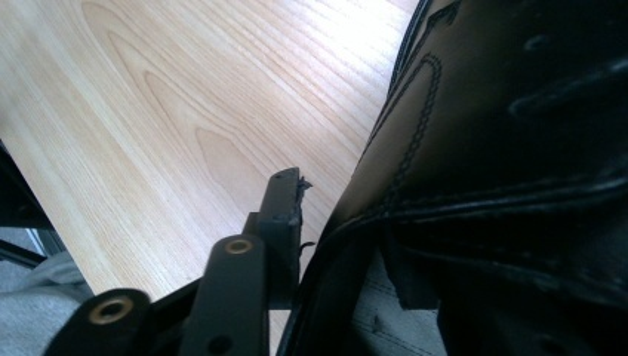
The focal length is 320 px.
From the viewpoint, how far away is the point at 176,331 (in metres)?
0.06

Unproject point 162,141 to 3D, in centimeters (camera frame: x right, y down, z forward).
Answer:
(-9.3, -2.3, 19.7)

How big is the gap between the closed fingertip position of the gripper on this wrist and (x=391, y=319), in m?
0.06

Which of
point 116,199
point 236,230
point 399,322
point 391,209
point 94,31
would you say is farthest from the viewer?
point 94,31

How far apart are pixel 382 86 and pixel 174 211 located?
0.448 ft

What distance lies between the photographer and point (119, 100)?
0.21 metres

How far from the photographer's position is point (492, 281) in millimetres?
61

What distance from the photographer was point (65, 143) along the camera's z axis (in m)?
0.23

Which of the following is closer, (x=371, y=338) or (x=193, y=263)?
(x=371, y=338)

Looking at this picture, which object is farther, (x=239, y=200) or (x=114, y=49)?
(x=114, y=49)

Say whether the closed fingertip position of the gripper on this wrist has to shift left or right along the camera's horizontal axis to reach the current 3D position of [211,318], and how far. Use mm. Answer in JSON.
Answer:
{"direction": "left", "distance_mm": 26}

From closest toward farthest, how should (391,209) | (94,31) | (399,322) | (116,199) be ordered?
(391,209)
(399,322)
(116,199)
(94,31)

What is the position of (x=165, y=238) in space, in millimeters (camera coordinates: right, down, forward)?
(-87, 35, 190)

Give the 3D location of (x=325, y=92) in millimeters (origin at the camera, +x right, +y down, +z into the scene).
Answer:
(7, -44, 164)

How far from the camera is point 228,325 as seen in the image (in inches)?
2.06

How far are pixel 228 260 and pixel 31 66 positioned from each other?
0.29 m

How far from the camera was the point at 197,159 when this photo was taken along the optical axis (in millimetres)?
187

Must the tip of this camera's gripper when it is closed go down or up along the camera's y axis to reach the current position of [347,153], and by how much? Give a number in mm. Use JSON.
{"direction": "up", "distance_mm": 21}

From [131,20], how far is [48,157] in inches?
4.60

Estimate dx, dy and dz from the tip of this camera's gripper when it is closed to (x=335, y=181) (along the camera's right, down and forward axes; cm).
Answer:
(0.2, -0.7, 4.6)

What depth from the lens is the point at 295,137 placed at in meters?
0.17

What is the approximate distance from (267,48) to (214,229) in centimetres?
10.5

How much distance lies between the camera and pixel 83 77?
0.745 ft

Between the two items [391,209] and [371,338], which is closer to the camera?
[391,209]

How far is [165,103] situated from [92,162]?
7.0cm

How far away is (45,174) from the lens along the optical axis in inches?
9.14

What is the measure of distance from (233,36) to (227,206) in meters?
0.10
